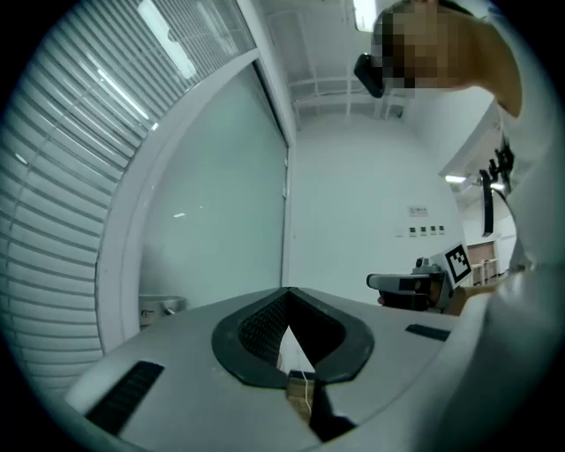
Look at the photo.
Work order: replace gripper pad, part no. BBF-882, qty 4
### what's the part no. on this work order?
BBF-882

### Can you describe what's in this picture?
A fisheye view past a black gripper shows a bright white room with a large glass panel, slatted blinds, a person at the upper right and a device with a black-and-white square marker.

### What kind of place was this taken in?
It's an indoor room with white walls, ceiling lights and a big frosted-looking glass panel.

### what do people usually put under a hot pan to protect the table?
A trivet

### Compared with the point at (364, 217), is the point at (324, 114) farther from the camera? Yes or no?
Yes

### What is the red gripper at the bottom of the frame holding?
The gripper there is black, not red, and it's not clear that it's holding anything.

